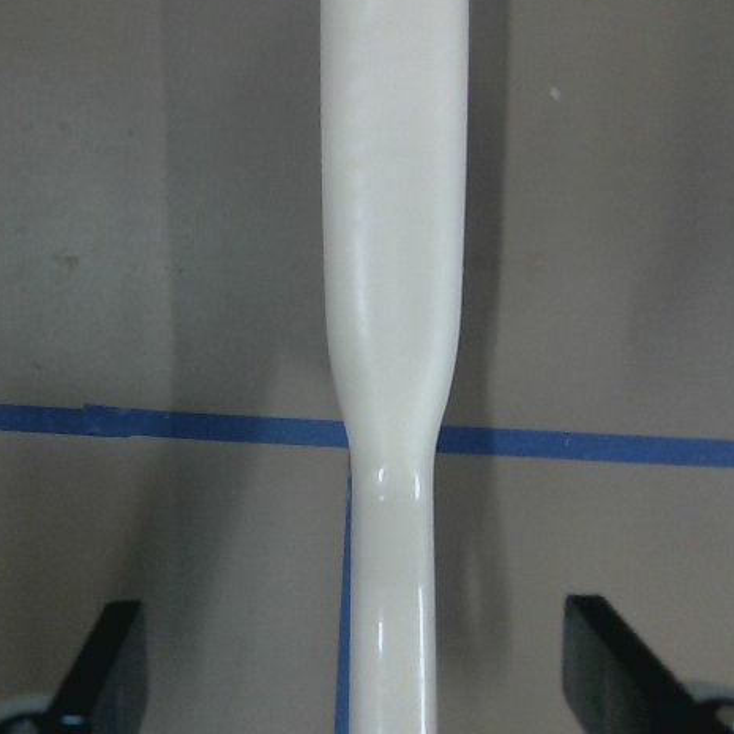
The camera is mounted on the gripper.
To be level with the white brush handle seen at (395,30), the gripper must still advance 1.6 in.
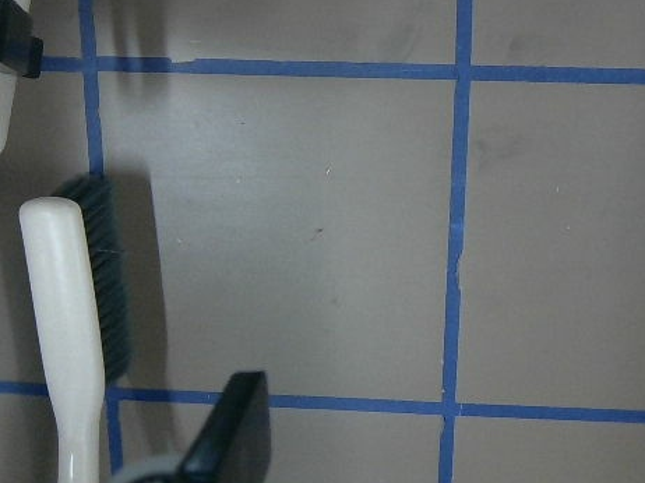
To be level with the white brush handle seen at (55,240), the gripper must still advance 9.0 in.
